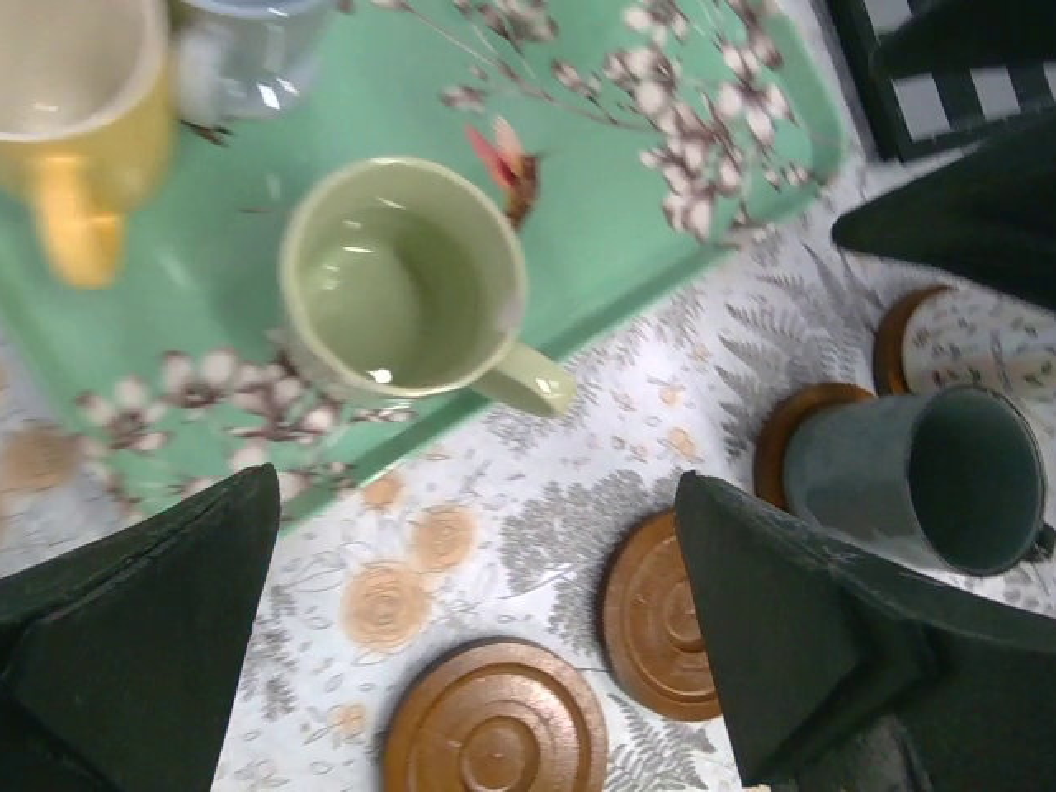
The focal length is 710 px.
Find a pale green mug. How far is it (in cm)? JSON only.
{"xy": [405, 282], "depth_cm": 33.9}
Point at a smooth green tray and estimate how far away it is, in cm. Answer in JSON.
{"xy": [218, 215], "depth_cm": 32.1}
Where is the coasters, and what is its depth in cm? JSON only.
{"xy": [495, 726], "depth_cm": 33.3}
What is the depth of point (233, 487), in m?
0.13
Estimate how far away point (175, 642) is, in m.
0.10
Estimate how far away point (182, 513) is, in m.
0.11
